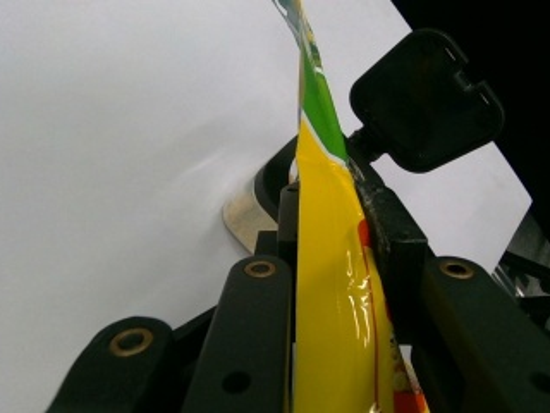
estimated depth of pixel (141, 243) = 25 centimetres.
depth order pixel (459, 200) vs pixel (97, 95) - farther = Pixel (459, 200).
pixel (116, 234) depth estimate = 25 centimetres.
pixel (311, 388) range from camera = 7 centimetres.
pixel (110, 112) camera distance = 26 centimetres.
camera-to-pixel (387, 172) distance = 36 centimetres.
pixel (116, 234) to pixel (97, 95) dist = 10 centimetres.
